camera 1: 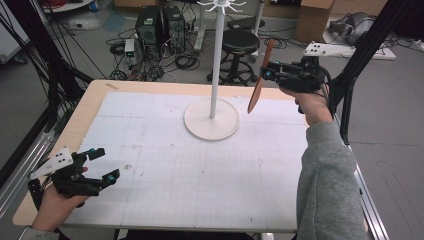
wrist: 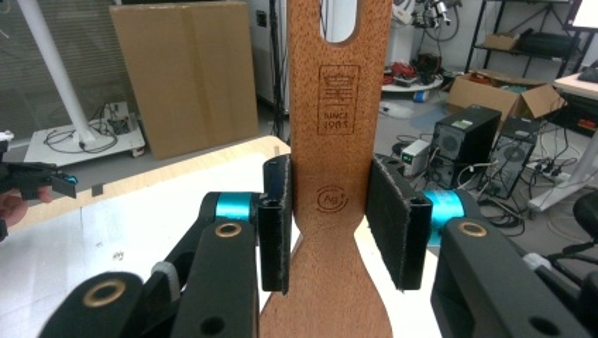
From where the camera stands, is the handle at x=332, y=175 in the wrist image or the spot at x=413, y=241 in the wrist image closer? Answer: the spot at x=413, y=241 in the wrist image
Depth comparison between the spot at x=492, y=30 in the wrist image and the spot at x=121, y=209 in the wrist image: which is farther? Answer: the spot at x=492, y=30 in the wrist image
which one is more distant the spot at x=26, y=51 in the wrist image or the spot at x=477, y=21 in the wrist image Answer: the spot at x=477, y=21 in the wrist image
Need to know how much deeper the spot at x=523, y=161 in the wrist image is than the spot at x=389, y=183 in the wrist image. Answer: about 135.3 centimetres
